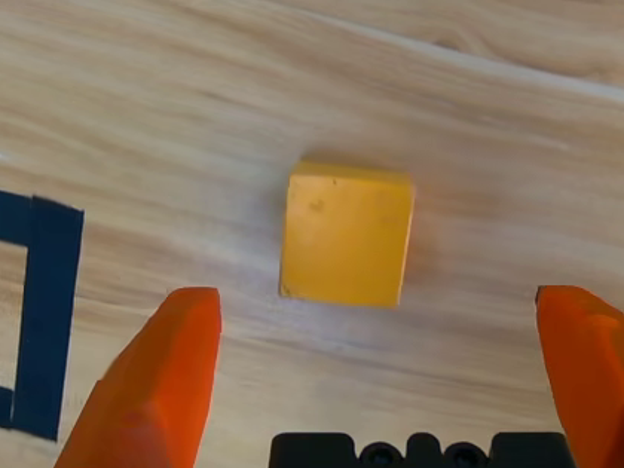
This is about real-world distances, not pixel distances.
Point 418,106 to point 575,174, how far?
Roughly 2.5 in.

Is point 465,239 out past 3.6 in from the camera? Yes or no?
Yes

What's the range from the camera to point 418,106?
Depth: 8.2 in.

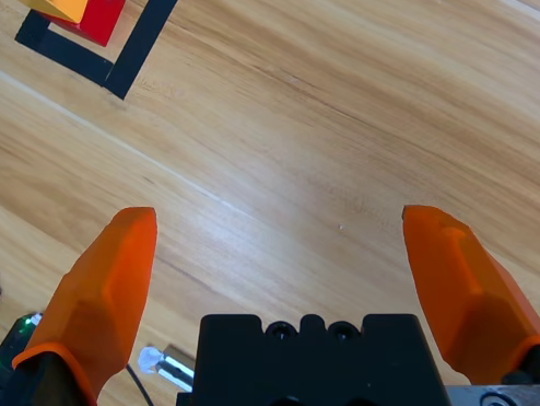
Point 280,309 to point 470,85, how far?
Roughly 8.1 in.

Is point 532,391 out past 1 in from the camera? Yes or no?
Yes

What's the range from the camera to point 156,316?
Depth: 12.7 in.

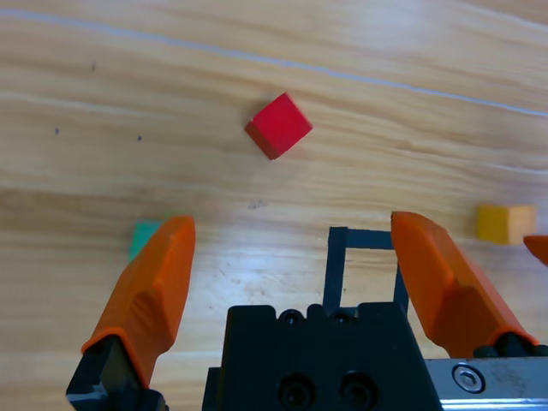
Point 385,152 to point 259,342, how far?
Roughly 12.6 in.

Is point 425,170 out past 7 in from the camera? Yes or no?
Yes

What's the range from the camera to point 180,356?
Depth: 12.5 in.

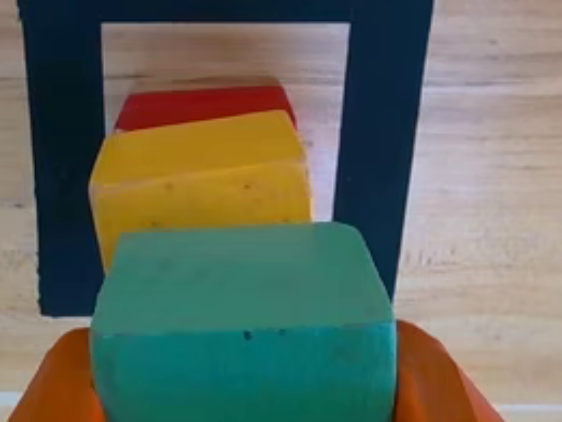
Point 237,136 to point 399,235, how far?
Roughly 3.4 in.

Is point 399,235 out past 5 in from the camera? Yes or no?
Yes

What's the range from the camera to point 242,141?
Depth: 6.5 in.

